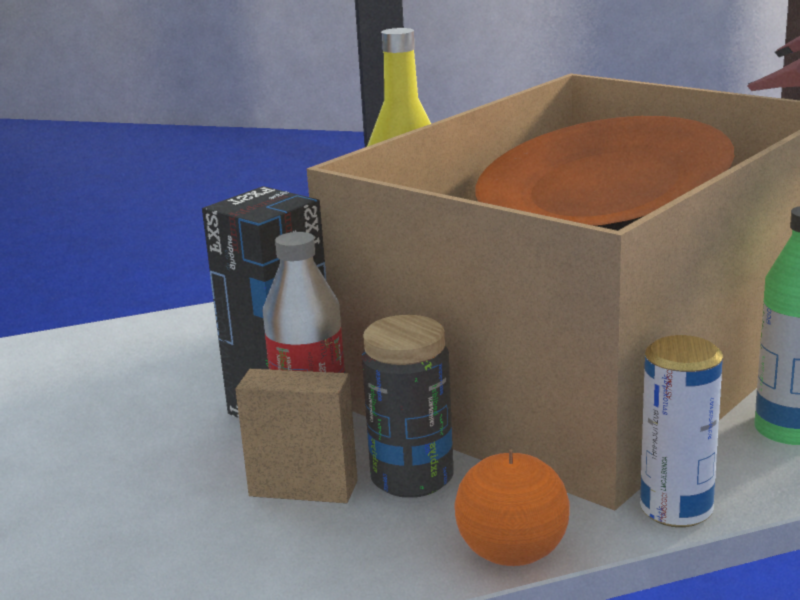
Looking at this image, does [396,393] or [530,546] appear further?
[396,393]

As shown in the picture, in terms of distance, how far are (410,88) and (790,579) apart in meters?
1.190

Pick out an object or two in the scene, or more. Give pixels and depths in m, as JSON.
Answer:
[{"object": "plate", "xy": [606, 168], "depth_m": 1.098}, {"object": "can", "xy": [680, 429], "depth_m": 0.817}]

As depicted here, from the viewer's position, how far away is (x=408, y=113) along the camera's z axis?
1097 millimetres

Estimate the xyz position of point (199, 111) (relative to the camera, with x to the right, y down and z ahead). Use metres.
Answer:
(-0.816, -0.767, 4.763)

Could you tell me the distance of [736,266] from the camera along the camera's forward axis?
95.0 cm

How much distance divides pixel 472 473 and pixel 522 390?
10.9 cm

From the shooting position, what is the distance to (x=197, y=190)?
3.973m

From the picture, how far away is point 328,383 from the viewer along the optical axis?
0.883 m

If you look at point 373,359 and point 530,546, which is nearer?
point 530,546

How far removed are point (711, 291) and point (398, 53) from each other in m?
0.367

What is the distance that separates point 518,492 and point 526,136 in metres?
0.513

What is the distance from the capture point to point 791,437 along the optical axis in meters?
0.949

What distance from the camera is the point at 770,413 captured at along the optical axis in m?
0.952

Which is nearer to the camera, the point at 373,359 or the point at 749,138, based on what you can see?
the point at 373,359

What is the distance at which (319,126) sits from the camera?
461.6cm

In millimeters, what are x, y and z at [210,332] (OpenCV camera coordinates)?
(-197, 34, 1217)

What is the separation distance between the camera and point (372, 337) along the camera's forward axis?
87.3 cm
